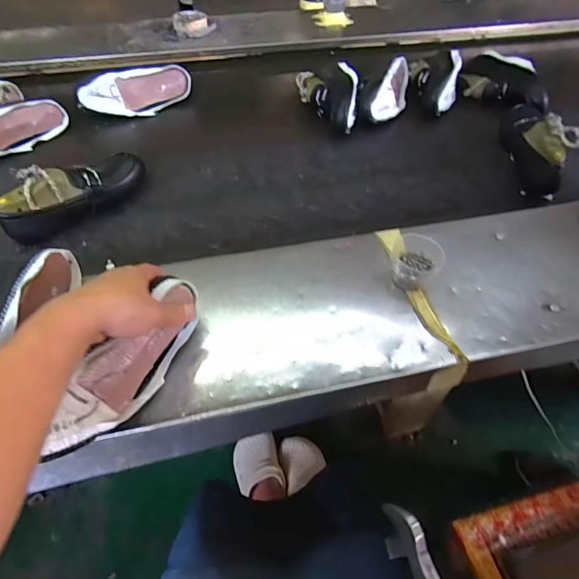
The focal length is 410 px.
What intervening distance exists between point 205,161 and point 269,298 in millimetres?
369

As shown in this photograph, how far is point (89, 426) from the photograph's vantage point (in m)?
0.393

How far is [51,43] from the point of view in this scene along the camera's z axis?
3.372ft

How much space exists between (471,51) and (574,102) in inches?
20.76

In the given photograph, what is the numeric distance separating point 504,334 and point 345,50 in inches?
35.51

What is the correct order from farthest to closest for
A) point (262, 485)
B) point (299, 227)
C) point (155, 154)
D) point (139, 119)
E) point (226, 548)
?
point (262, 485), point (139, 119), point (155, 154), point (299, 227), point (226, 548)

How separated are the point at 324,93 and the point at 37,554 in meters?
1.187

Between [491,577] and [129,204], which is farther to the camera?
[129,204]

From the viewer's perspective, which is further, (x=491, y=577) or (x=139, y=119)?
(x=139, y=119)

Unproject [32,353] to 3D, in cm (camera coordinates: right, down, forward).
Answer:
(-18.7, 4.6, 29.9)

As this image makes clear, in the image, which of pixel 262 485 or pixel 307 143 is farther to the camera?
pixel 262 485

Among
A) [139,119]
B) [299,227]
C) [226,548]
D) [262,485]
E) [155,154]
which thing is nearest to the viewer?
[226,548]

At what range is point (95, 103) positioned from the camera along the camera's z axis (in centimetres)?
83.1

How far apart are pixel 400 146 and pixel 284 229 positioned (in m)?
0.318

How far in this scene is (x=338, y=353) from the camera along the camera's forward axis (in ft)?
1.576

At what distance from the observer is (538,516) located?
1.955 feet

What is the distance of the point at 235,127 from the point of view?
32.98 inches

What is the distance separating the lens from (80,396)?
378 millimetres

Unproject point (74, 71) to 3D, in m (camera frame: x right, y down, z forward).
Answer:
(-0.506, -0.514, 0.969)

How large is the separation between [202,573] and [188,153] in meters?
0.672

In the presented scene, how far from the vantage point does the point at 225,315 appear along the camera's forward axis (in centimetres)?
51.1

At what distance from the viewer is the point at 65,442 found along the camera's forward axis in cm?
38.5

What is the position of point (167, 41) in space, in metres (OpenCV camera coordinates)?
(-0.299, -0.609, 1.010)
